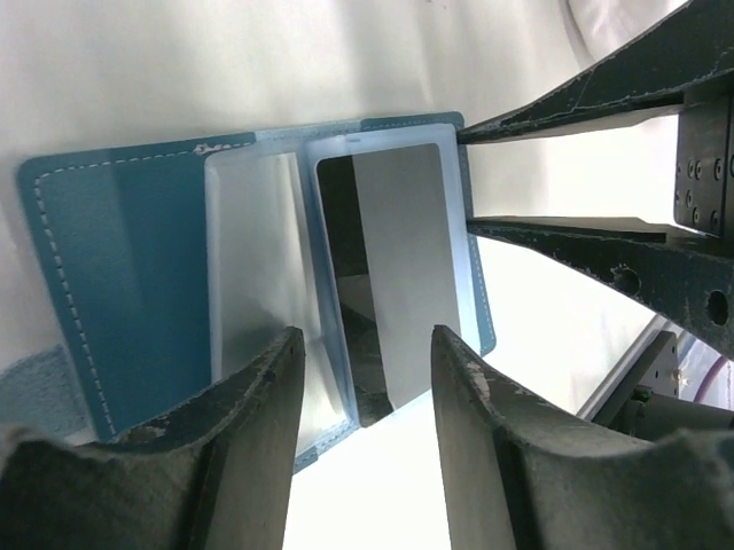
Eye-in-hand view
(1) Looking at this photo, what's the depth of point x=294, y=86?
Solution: Somewhere near 15.0 cm.
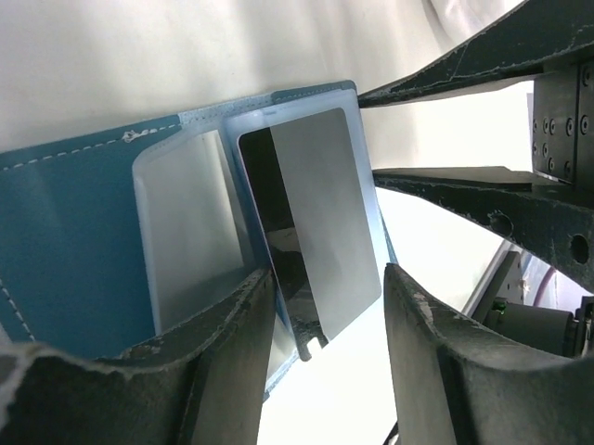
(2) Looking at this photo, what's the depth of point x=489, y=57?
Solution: Somewhere near 12.2 cm.
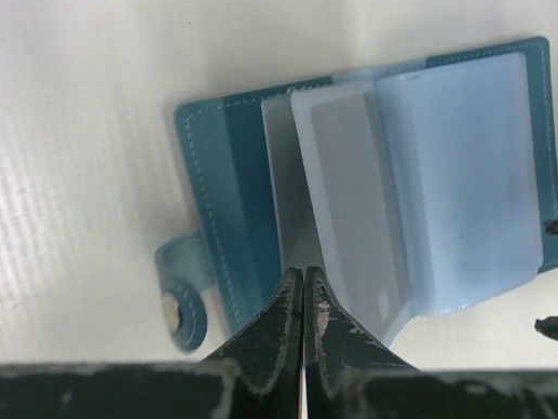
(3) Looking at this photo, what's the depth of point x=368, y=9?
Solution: Somewhere near 17.3 cm.
